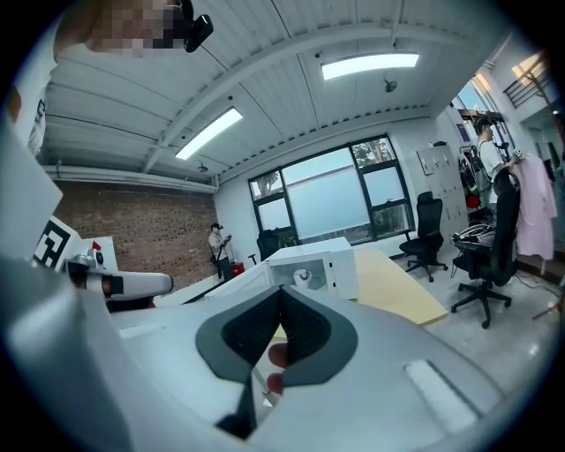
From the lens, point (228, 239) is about 2.77 m away.
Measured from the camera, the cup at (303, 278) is 0.68 m away.
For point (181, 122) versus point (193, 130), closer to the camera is point (181, 122).
